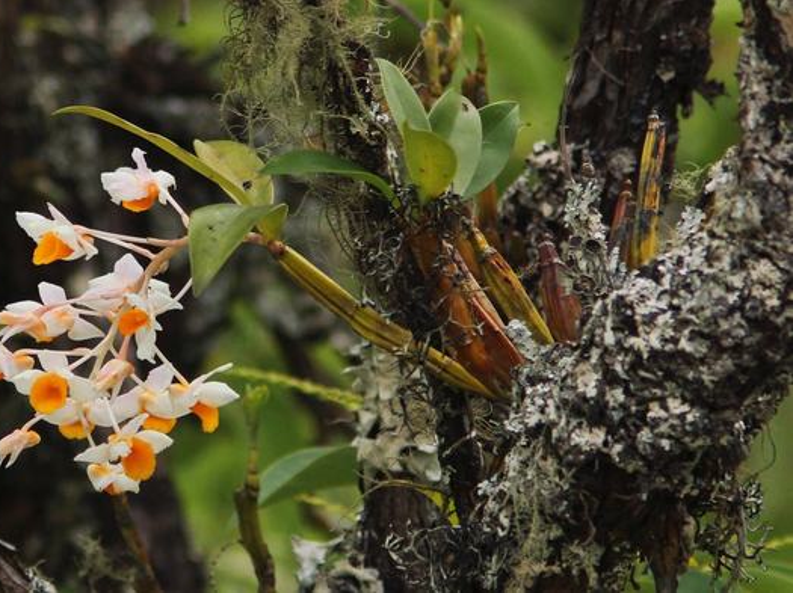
What distance separates the orchid flower cluster located at (x=101, y=343) from the camera? Round it. Reply in plain English.
Answer:
It's roughly 101 centimeters from the lens.
From where this photo was taken, how far away is the broad green leaf located at (x=163, y=147)? Round it. Reply in plain English.
Answer:
99 centimeters or so.
I'm wondering how far the white orchid flower located at (x=46, y=317) is from the bamboo-like stem segment located at (x=373, y=322). Round it. Reply in plain English.
Answer:
It comes to 15 centimeters.
Depth reading at the bamboo-like stem segment located at (x=373, y=322)? Round it. Reply in plain English.
Answer:
Its depth is about 104 centimeters.
How far away does the white orchid flower located at (x=46, y=317) sit from the point where this was shot? Round it. Reply in plain English.
Answer:
About 101 centimeters from the camera.
How far is point (x=739, y=248) from where the picture was taken? Round it. Reply in plain English.
Answer:
Roughly 93 centimeters from the viewpoint.
